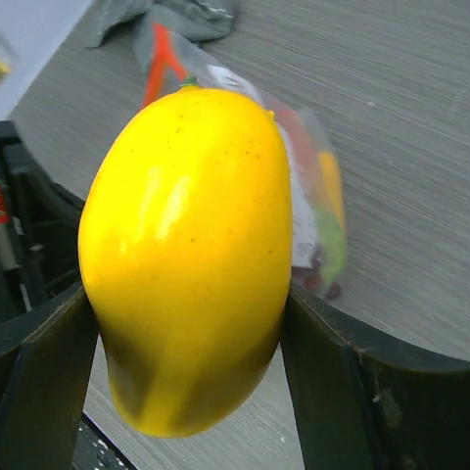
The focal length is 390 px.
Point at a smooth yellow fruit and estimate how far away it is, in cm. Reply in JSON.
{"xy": [186, 225], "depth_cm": 9.9}
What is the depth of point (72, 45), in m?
0.603
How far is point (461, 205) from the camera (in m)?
0.390
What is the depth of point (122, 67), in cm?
56.2
